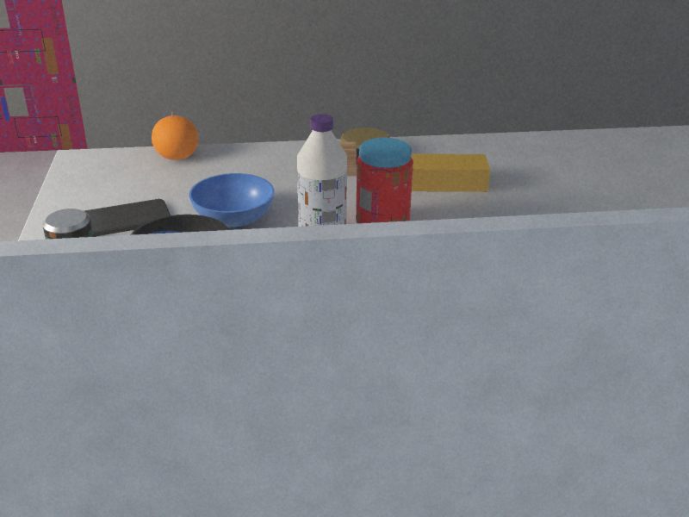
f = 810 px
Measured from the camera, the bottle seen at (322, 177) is 1.07 m away.
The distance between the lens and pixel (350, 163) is 1.32 m.
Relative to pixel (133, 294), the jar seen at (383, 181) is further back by 0.54 m.
